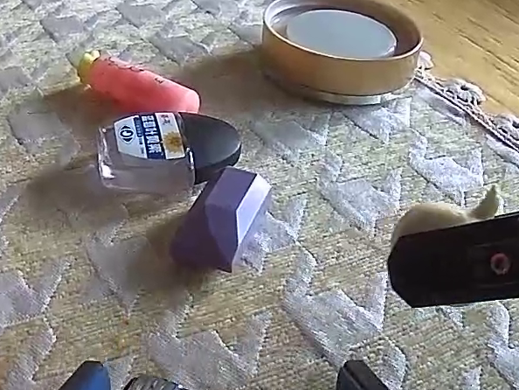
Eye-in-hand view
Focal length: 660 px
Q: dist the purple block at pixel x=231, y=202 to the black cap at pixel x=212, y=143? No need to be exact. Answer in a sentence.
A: I get 37 mm.
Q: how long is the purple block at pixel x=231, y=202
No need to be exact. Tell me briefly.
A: Somewhere around 37 mm.
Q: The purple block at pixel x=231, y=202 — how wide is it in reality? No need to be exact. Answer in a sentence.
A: I'd say 20 mm.
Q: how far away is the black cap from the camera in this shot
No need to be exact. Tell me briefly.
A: About 237 mm from the camera.
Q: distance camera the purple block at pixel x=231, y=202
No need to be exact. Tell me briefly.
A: Somewhere near 208 mm.
